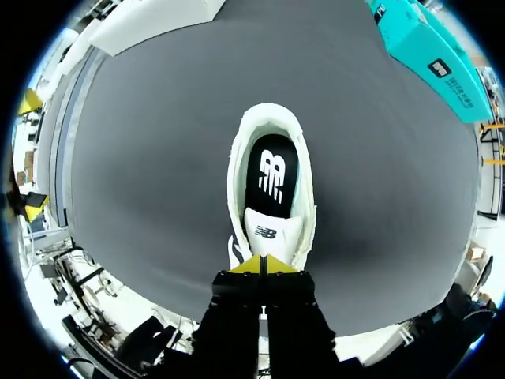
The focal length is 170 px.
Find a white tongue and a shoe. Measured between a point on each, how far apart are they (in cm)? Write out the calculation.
White tongue: pixel (274, 236), depth ≈ 13.1 cm
Shoe: pixel (271, 193), depth ≈ 19.2 cm
Gap in the image plane ≈ 3.5 cm
Depth gap = 19.2 - 13.1 = 6.1 cm
Straight-line distance = √(gap in the image plane² + depth gap²) = √(3.5² + 6.1²) = 7.0 cm
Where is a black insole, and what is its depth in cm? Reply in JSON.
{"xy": [272, 166], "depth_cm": 18.4}
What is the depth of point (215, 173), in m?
0.235
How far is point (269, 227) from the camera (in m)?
0.134
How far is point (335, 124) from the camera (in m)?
0.218
